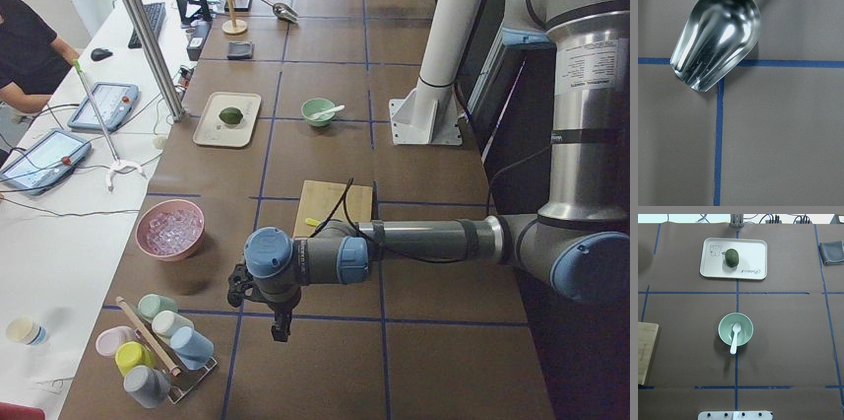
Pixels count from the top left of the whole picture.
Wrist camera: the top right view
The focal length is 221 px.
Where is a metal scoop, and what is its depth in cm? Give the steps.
Position in the image: (716, 37)
Edges: (690, 14), (755, 44)
Span in pixels = sqrt((755 - 690)^2 + (44 - 14)^2) = 72 px
Real span: about 9.7 cm
Distance = focal length * real span / span in pixels = 221 * 9.7 / 72 = 29.8 cm
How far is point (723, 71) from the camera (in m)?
0.306
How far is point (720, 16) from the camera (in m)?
0.304
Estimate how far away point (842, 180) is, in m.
0.313
